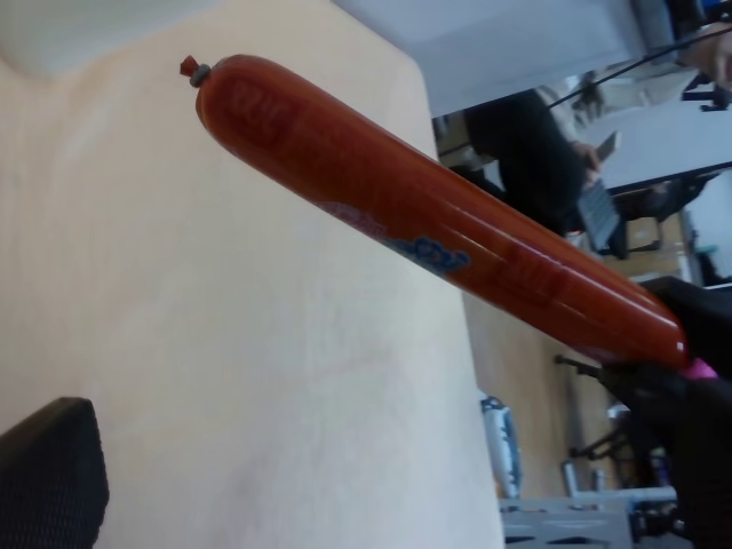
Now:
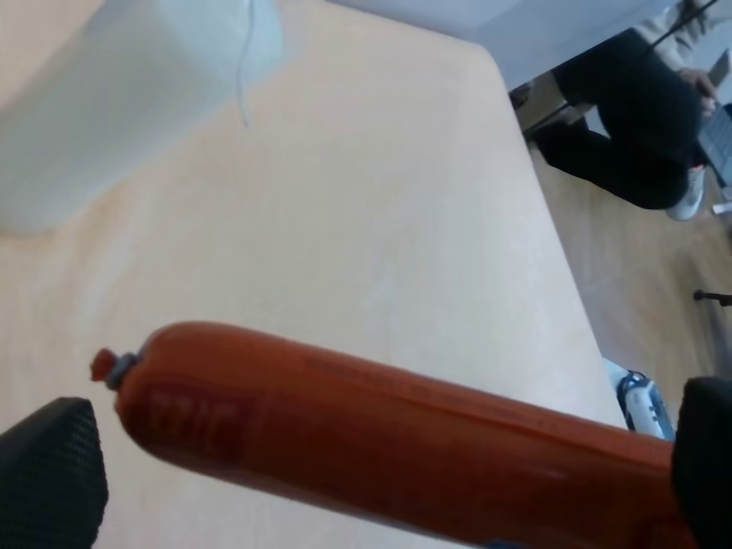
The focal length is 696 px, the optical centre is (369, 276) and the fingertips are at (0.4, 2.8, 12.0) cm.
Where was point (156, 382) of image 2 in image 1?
[239, 74]
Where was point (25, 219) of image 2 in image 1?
[33, 58]
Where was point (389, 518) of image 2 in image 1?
[360, 213]
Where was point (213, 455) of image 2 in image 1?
[265, 138]
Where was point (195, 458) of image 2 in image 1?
[247, 142]
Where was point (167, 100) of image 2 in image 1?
out of view
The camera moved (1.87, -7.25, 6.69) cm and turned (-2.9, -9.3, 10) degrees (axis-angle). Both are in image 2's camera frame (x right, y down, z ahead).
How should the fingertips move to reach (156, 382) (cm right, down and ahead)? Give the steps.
In image 1: (239, 74)
Lens distortion: small
Corrected for the turn = (239, 74) rotated by (2.9, 9.3, -10) degrees = (316, 56)
Shift in y = 56 - 382 = -326 px
Pixels from centre = 56 - 276 = -220 px
Depth = (focal length * move down - pixels from centre * move ahead) / shift = (696 * (-7.25) - (-220) * 6.69) / (-326) = (-5046 - (-1471.8)) / (-326) = -3574.2 / (-326) = 11.0 cm
Right of the camera = (x - centre x) * depth / focal length = (156 - 369) * 11.0 / 696 = -3.4 cm
Down from the camera = (y - centre y) * depth / focal length = (382 - 276) * 11.0 / 696 = 1.7 cm
Offset = (right, down, depth) - fingertips = (-3.4, 1.7, 11.0) - (0.4, 2.8, 12.0) = (-3.8, -1.1, -1.0) cm
Between the fingers? maybe
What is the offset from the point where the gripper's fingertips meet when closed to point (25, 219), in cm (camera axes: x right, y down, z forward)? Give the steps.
In image 1: (33, 58)
Lens distortion: small
Corrected for the turn = (33, 58) rotated by (2.9, 9.3, -10) degrees = (126, 84)
Shift in y = 84 - 219 = -135 px
Pixels from centre = 84 - 276 = -192 px
Depth = (focal length * move down - pixels from centre * move ahead) / shift = (696 * (-7.25) - (-192) * 6.69) / (-135) = (-5046 - (-1284.48)) / (-135) = -3761.52 / (-135) = 27.9 cm
Right of the camera: about -13.6 cm
Down from the camera: about -2.3 cm
Offset = (right, down, depth) - fingertips = (-13.6, -2.3, 27.9) - (0.4, 2.8, 12.0) = (-14.0, -5.1, 15.9) cm
Between the fingers? no
